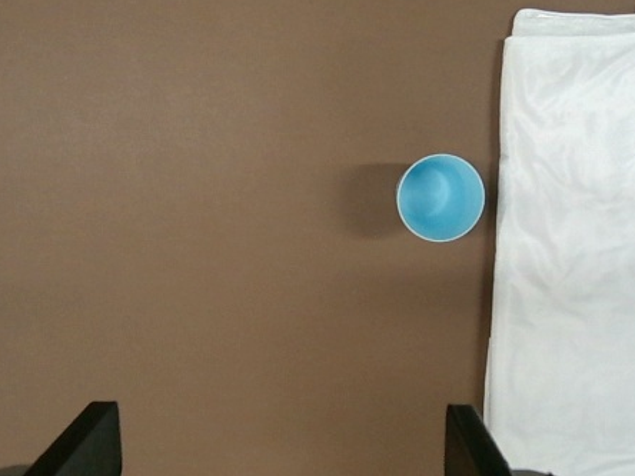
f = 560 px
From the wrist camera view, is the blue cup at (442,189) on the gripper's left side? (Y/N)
N.
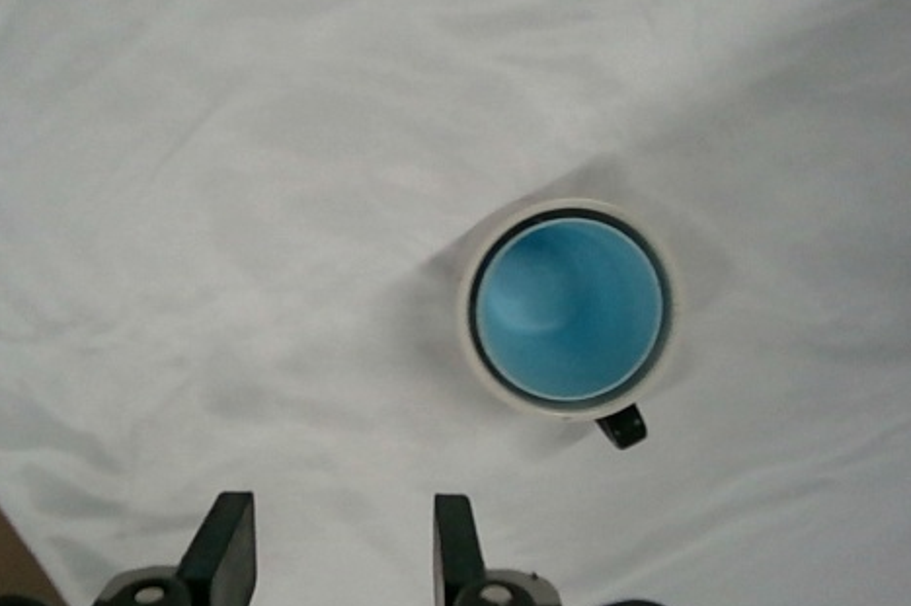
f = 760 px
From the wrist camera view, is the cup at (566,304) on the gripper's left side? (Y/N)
N.
